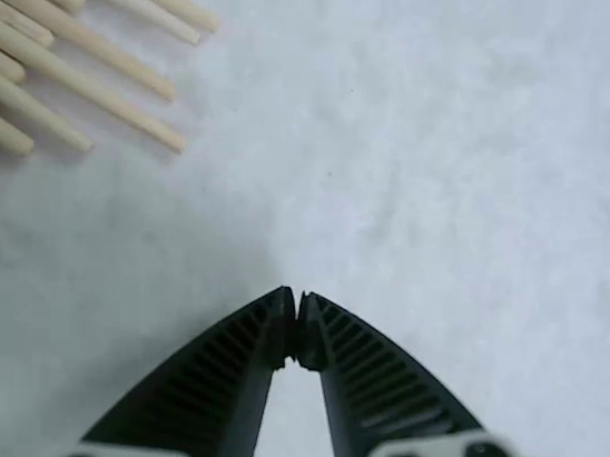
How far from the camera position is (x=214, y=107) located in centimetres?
14.1

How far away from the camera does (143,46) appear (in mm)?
138

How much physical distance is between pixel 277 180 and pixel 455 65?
0.221 feet

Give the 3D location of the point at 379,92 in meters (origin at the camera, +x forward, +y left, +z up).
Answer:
(0.150, -0.022, 0.041)

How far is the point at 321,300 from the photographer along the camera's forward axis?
121mm

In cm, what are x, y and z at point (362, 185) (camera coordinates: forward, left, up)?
(14.7, -1.7, 1.3)

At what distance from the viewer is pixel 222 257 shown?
0.453 feet

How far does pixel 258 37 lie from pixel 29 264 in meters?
0.086

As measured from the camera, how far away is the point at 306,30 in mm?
147

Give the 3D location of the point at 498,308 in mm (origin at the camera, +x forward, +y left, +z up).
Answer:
(151, -59, -25)

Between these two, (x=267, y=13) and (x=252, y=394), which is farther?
(x=267, y=13)

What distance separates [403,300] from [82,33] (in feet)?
0.368

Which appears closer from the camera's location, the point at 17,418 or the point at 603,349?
the point at 17,418

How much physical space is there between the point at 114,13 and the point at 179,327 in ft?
0.280

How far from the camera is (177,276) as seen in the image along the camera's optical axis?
136mm

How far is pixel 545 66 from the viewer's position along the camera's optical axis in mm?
161

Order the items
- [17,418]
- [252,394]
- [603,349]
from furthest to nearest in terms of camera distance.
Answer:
1. [603,349]
2. [17,418]
3. [252,394]

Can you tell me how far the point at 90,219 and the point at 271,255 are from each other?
1.87 inches

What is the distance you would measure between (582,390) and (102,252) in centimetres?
14.8

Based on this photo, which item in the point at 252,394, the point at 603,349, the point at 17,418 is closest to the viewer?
the point at 252,394

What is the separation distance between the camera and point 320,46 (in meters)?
0.147

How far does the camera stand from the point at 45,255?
5.13 inches

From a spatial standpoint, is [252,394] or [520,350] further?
[520,350]
